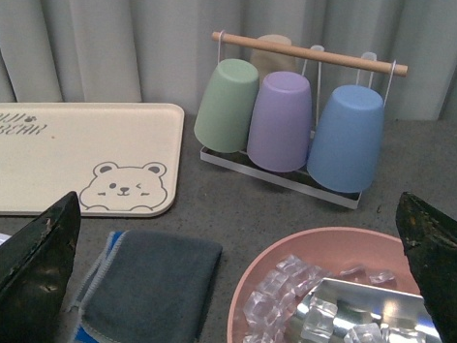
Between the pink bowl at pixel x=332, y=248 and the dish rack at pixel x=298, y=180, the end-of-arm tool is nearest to the pink bowl.
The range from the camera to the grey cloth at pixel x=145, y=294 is 36.9cm.
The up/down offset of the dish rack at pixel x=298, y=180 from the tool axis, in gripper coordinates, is 25.8cm down.
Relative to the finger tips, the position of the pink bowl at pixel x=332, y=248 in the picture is lower.
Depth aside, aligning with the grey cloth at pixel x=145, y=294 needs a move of 6.0cm to the left and 26.4cm down.
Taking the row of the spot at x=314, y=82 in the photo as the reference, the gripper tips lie below it.
